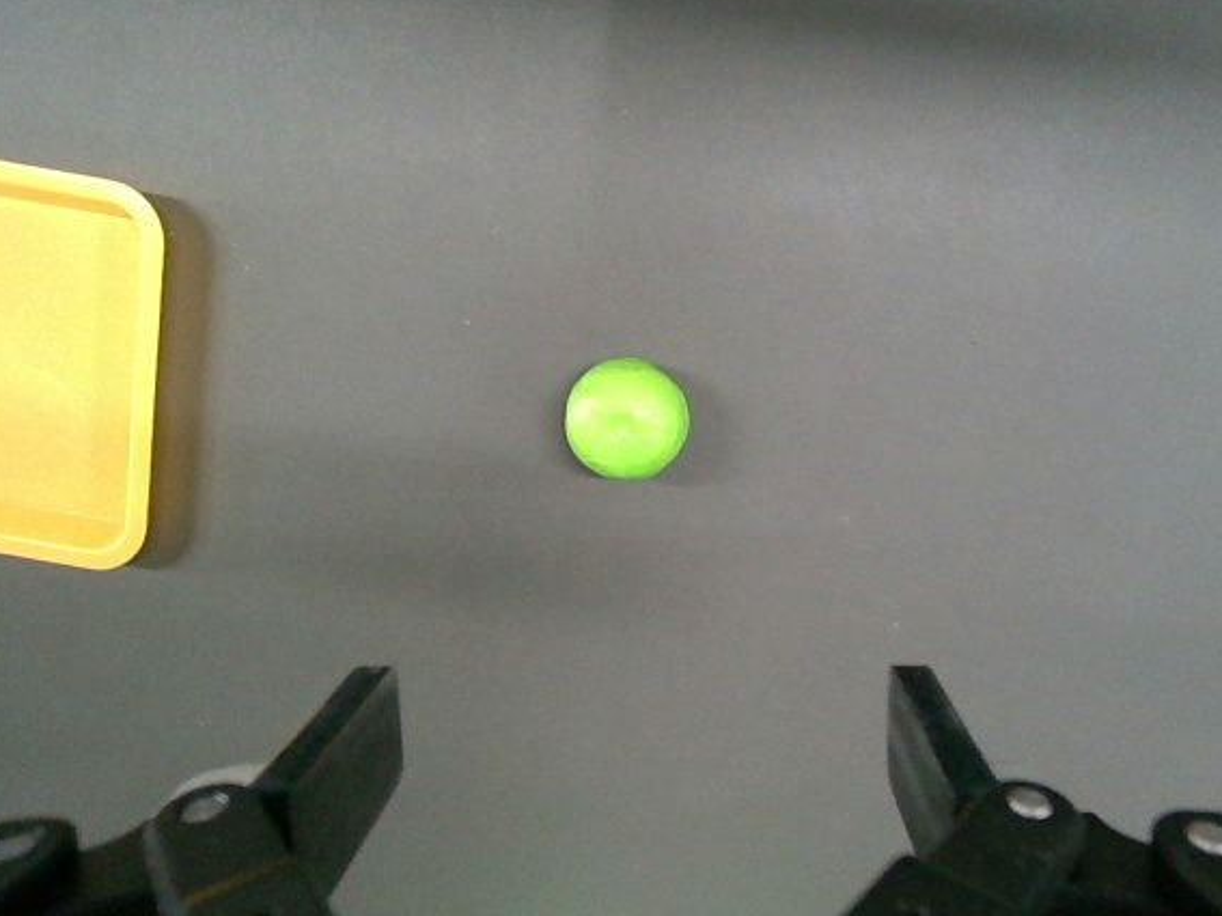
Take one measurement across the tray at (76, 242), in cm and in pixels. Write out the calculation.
Actual size ≈ 26.3 cm
Edge pixels: (75, 175), (75, 565)
Size in pixels = 565 − 175 = 390 px
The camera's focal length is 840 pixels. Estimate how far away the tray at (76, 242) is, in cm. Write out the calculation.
Distance from the camera = focal length × actual size ÷ size in pixels = 840 × 26.3 ÷ 390 = 56.6 cm
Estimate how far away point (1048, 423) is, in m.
0.560
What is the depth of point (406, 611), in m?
0.598
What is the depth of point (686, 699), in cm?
60.2
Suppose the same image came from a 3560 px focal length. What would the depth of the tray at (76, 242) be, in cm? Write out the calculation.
Distance from the camera = focal length × actual size ÷ size in pixels = 3560 × 26.3 ÷ 390 = 240.1 cm
